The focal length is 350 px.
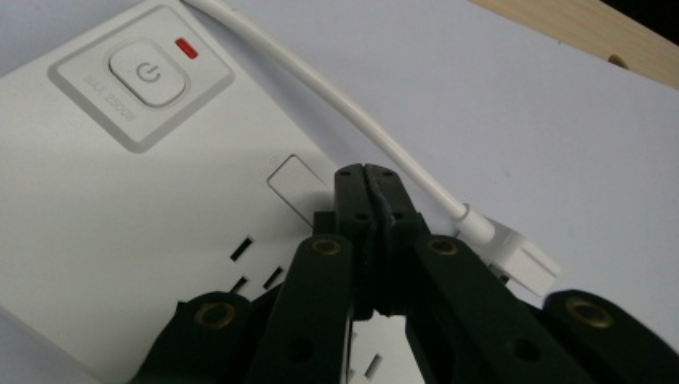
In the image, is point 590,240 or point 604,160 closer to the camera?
point 590,240

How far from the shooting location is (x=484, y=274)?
0.214ft

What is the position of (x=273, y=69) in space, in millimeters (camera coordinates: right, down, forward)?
(-27, -50, 141)

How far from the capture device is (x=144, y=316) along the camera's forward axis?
85mm

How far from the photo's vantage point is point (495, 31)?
220mm

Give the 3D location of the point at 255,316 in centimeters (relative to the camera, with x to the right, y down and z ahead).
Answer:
(-1.5, 2.2, 6.3)

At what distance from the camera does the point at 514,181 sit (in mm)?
201

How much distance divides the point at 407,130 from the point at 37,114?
0.137 meters

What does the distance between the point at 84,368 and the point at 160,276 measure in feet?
0.081

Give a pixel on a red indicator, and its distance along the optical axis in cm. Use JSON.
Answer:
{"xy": [188, 48], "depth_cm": 10.1}

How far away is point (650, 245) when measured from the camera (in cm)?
26.4

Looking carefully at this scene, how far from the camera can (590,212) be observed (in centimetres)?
23.3

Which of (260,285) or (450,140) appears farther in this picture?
(450,140)

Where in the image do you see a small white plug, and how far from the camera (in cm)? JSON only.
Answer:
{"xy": [519, 261], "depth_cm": 13.9}

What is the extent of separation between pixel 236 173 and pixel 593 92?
11.37 inches

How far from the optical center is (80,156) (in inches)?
3.36

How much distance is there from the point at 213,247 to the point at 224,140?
1.24 inches

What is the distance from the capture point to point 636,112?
29.6cm

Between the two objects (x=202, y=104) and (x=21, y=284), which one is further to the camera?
(x=202, y=104)
